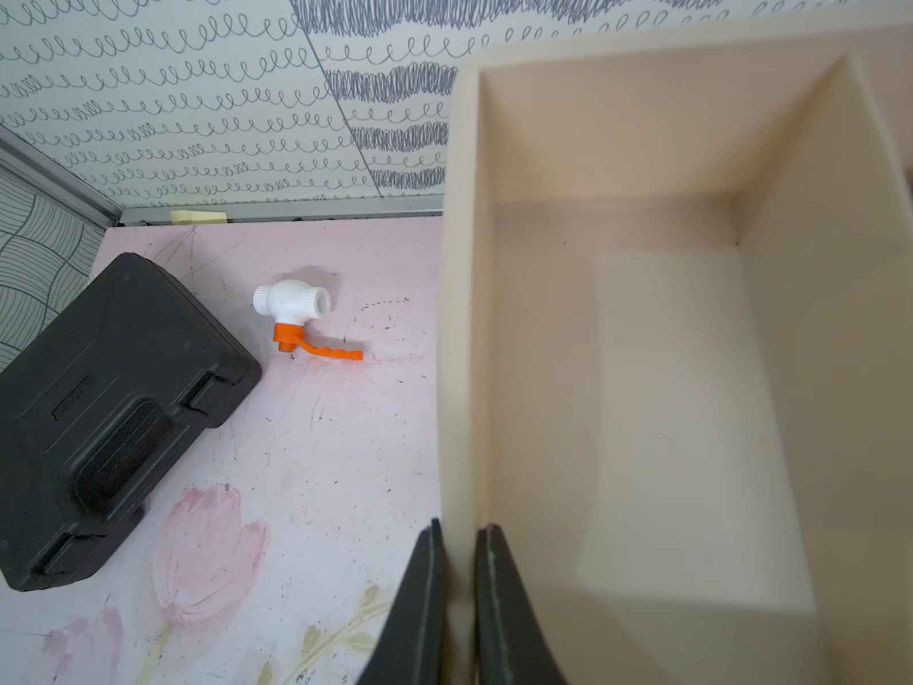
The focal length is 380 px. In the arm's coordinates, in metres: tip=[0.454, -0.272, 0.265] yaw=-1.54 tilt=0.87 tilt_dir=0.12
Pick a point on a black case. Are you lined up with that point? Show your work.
Black case: pixel (97, 409)
Where the gripper would land if it went straight down: (460, 550)
Gap right in the image: about -0.341 m
Gap up in the image: about 0.083 m
Image right, in the arm's axes = (cos(yaw), sin(yaw)) = (cos(-1.54), sin(-1.54)) = (0.031, -1.000)
Image up, in the arm's axes = (-sin(yaw), cos(yaw)) = (1.000, 0.031)
Move = gap right * image right + gap up * image up = -0.341 * (0.031, -1.000) + 0.083 * (1.000, 0.031) = (0.072, 0.344) m
Goal = tip + move = (0.454, -0.272) + (0.072, 0.344) = (0.526, 0.072) m
Distance to move = sqrt(0.072^2 + 0.344^2) = 0.351 m
Lined up (within 0.02 m)? 0.351 >= 0.02, so no
